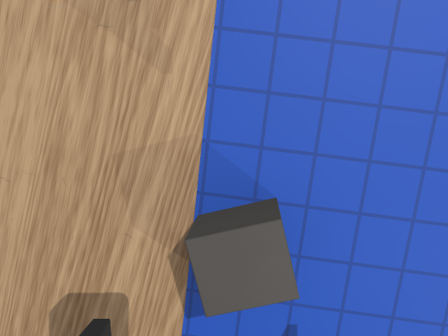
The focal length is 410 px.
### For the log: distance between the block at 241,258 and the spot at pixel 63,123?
4.9 inches.

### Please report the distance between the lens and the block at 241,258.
7.3 inches.

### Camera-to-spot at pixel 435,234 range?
8.7 inches.

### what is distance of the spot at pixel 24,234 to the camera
9.5 inches.

